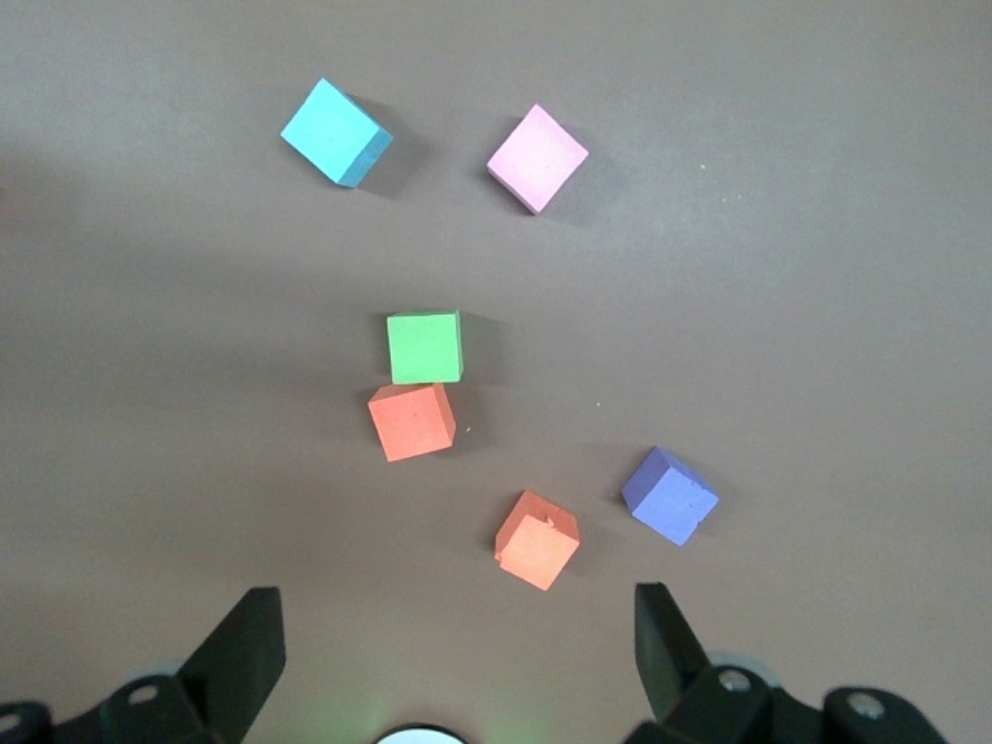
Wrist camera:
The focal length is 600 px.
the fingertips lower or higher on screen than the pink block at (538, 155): lower
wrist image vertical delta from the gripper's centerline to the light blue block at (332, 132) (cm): 22 up
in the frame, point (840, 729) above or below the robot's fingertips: below
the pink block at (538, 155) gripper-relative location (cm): 5 right, 20 up and 35 forward
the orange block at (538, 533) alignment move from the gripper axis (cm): 5 right and 14 down
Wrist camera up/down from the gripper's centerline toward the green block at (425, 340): up
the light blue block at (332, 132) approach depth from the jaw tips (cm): 35
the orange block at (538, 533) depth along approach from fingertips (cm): 39
